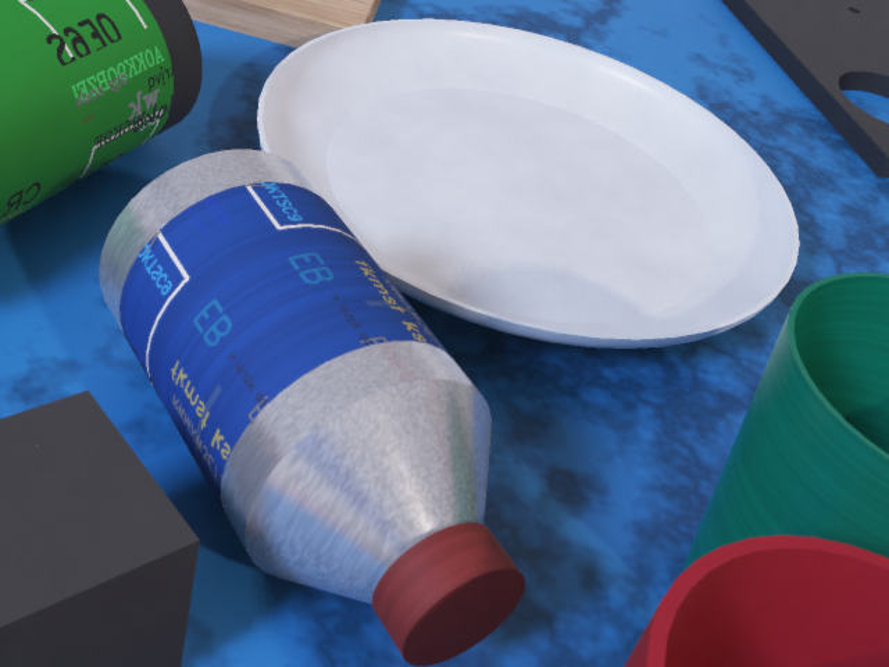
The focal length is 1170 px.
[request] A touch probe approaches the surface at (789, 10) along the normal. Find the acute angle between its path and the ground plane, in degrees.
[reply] 90 degrees
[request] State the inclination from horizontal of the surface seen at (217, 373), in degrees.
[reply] 58 degrees
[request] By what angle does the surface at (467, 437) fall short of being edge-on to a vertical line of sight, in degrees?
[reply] 41 degrees
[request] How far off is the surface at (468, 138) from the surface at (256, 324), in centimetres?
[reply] 20.8 centimeters
